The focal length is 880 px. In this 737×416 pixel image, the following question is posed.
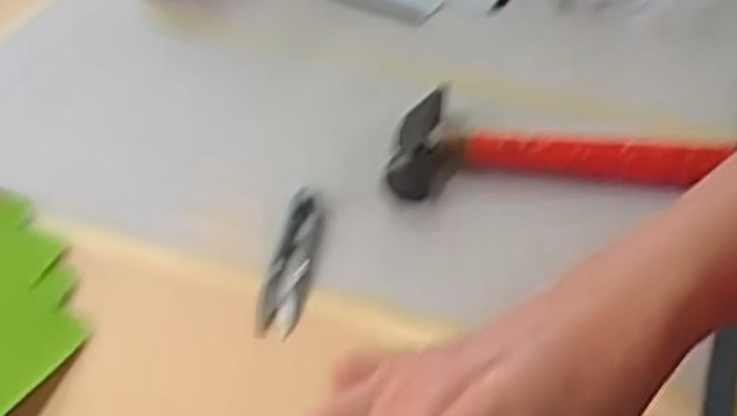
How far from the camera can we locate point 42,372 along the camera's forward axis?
0.427 meters

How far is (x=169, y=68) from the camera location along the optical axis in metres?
0.826

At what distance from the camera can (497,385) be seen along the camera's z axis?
0.284 meters

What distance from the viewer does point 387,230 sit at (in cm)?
51.5

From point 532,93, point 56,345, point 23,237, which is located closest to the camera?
point 56,345

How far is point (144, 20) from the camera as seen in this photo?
769 millimetres

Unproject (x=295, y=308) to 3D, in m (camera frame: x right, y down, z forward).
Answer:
(-0.038, 0.052, 0.459)

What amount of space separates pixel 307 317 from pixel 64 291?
130mm

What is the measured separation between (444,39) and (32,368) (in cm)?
40.5

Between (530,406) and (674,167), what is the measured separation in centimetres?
28.0

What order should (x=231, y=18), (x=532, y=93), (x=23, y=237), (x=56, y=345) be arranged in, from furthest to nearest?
(x=231, y=18) → (x=532, y=93) → (x=23, y=237) → (x=56, y=345)

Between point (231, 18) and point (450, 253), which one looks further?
point (231, 18)

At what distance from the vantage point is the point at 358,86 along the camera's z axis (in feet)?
2.551

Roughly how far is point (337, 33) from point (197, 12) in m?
0.121

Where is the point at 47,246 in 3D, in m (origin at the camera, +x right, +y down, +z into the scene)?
(-0.179, 0.021, 0.489)

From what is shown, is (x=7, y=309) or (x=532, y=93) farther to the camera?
(x=532, y=93)

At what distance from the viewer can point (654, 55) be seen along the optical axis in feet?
2.155

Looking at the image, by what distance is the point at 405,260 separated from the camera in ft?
1.691

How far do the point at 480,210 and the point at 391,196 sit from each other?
54 millimetres

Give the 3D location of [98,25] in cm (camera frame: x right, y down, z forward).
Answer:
(-24.7, -16.7, 79.4)

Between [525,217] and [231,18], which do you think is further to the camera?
[231,18]

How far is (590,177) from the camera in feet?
1.740
